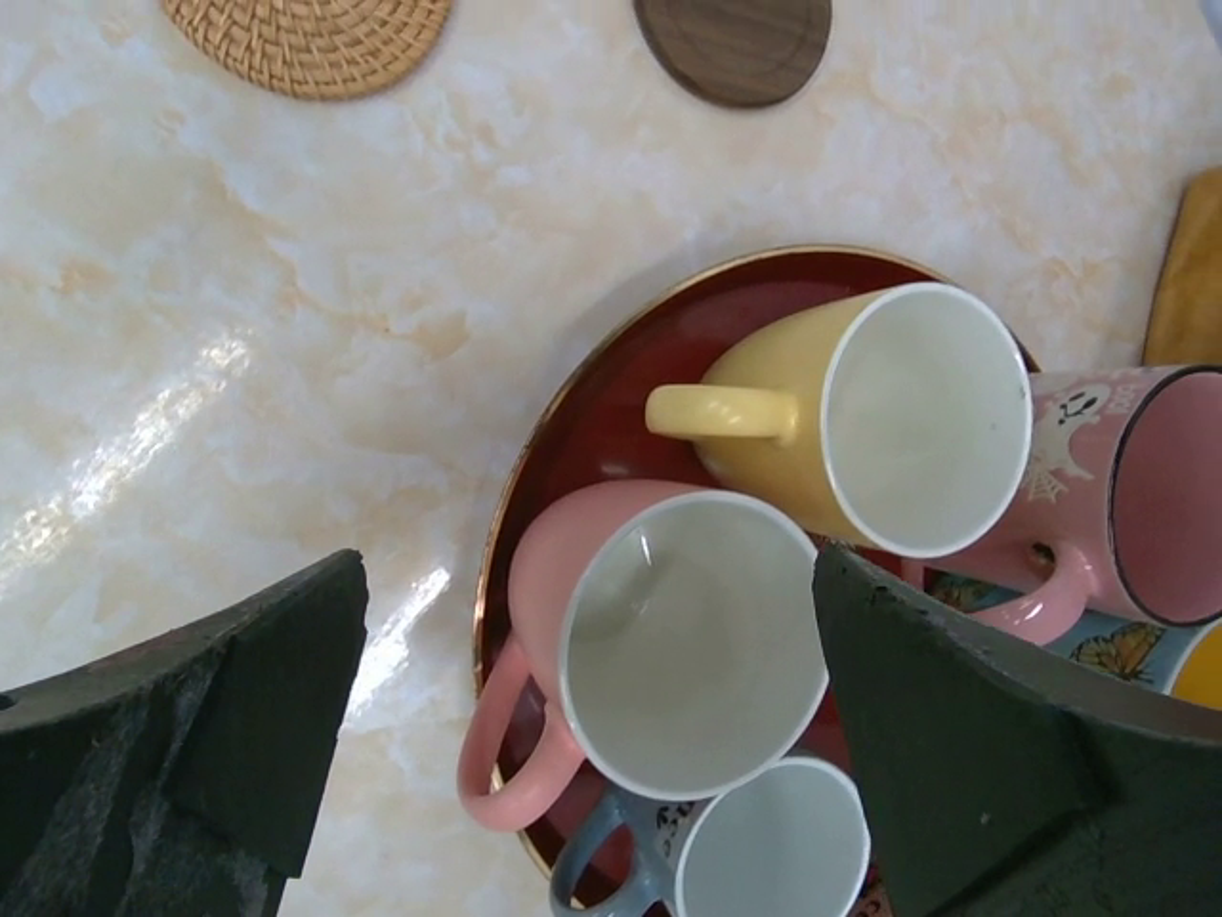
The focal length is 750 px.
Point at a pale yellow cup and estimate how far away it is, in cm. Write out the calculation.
Location: (898, 411)
Edges: (713, 472), (1030, 393)
Span in the image = √((1030 − 713)² + (472 − 393)²) = 327 px
Real span ≈ 10.6 cm
Distance from the camera = focal length × real span ÷ span in the image = 750 × 10.6 ÷ 327 = 24.3 cm
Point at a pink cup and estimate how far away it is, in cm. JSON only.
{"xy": [669, 640], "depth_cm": 26.7}
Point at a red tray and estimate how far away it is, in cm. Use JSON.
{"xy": [554, 442], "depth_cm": 26.9}
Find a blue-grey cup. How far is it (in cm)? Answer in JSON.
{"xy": [764, 851], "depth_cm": 25.0}
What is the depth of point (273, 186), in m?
0.248
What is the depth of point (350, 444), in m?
0.262
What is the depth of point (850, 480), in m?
0.263
